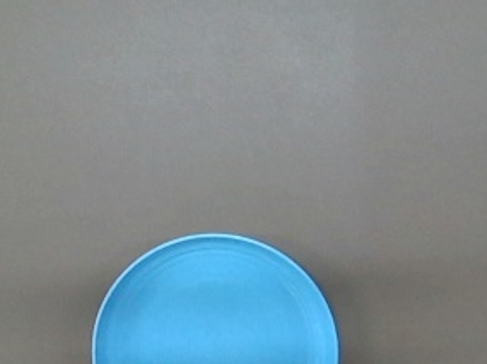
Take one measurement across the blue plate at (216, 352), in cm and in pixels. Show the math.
True span ≈ 19.7 cm
Edge pixels: (93, 352), (337, 352)
Span in pixels = 337 − 93 = 244 px
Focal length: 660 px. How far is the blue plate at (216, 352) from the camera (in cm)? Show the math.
Distance from the camera = focal length × true span / span in pixels = 660 × 19.7 / 244 = 53.3 cm
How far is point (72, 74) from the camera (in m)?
0.529
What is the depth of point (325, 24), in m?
0.518
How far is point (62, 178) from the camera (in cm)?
54.0
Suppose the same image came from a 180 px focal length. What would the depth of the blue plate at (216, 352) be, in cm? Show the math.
Distance from the camera = focal length × true span / span in pixels = 180 × 19.7 / 244 = 14.5 cm
